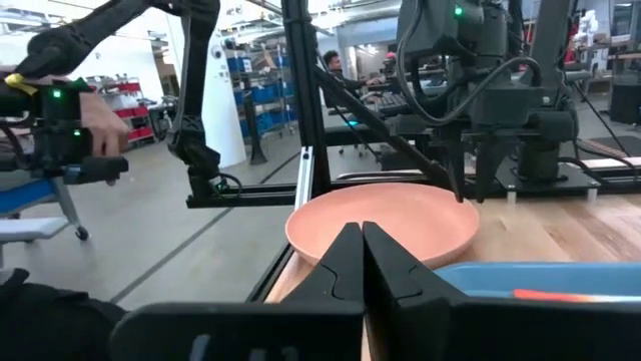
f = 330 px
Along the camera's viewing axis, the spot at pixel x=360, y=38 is 452 cm out.
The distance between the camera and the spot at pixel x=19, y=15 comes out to 393 cm.
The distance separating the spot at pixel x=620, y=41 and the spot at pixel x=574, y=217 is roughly 511 cm.
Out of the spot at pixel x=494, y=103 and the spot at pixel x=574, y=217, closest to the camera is the spot at pixel x=494, y=103.
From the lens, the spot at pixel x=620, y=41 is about 391 cm away.
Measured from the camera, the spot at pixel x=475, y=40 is 32 cm away.
